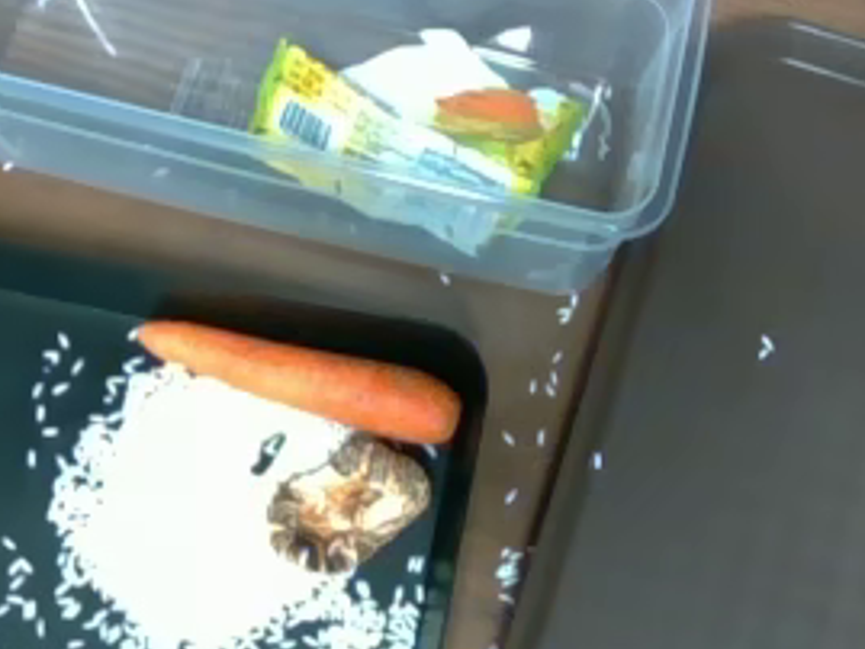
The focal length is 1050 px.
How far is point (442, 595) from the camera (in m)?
0.409
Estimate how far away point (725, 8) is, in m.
0.508
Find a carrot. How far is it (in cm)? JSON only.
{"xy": [361, 393], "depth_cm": 41.2}
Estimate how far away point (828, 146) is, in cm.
47.9
